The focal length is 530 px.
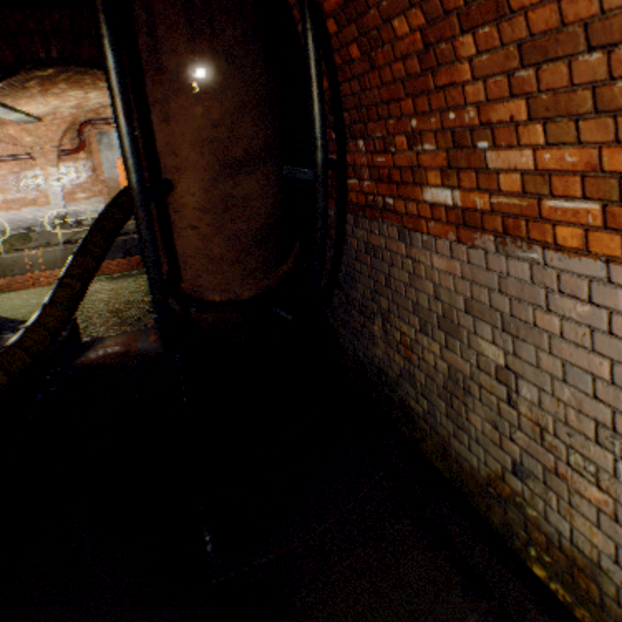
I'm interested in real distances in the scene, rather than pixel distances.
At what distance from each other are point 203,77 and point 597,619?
3.18 metres

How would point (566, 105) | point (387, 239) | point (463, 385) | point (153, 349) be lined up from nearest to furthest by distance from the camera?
point (566, 105) → point (463, 385) → point (387, 239) → point (153, 349)

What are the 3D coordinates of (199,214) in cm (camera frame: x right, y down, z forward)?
(-67, -61, 331)

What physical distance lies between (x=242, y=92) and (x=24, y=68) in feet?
18.1

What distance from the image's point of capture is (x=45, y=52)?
21.6 feet

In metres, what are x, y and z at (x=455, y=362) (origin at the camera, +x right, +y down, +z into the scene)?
(0.80, 0.27, 2.91)

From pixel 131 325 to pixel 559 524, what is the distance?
19641 mm

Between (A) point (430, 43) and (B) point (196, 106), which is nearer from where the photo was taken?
(A) point (430, 43)

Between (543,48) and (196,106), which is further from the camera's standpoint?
(196,106)

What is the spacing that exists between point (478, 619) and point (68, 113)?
796 inches

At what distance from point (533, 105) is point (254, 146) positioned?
5.89 ft

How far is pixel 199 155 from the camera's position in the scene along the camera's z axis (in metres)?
3.06

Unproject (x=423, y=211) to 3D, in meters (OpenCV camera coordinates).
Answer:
(0.62, -0.56, 2.81)

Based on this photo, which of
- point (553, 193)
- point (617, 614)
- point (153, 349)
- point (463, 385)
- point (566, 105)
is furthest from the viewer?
point (153, 349)

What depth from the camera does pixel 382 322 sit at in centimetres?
388

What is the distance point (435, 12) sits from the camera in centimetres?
205

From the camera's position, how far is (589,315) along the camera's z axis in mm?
1814

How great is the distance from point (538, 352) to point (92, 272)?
733 centimetres

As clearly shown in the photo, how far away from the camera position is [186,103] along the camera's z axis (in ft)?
9.62

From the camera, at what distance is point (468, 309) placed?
2627 mm

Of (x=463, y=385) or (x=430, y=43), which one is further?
(x=463, y=385)

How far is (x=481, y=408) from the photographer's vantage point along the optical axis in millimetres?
2752

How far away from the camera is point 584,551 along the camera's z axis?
2.21m
